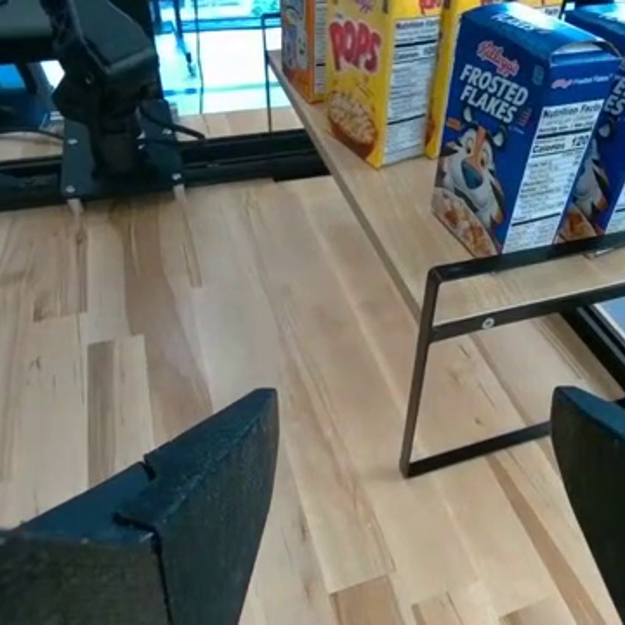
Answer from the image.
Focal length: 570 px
Query: Give the horizontal offset in the image from the fingertips to the blue cereal box at [537, 66].
Result: Right by 6.4 centimeters
Query: How far must the jaws travel forward to reach the level of the blue cereal box at [537, 66]?
Result: 17.8 centimeters
